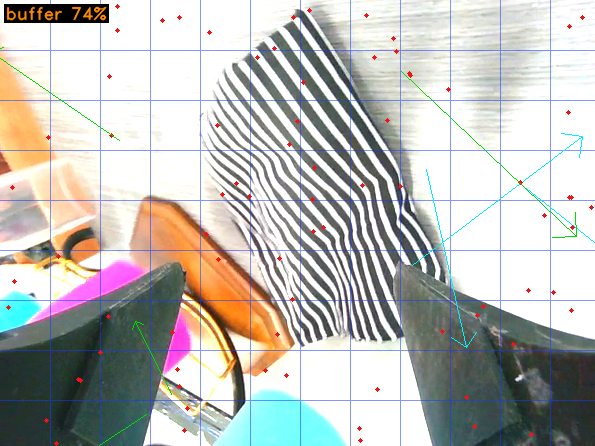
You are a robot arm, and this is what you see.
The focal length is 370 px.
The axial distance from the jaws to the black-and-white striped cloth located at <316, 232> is 8.1 centimeters.
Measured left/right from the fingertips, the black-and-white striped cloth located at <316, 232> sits 1.9 centimeters right.
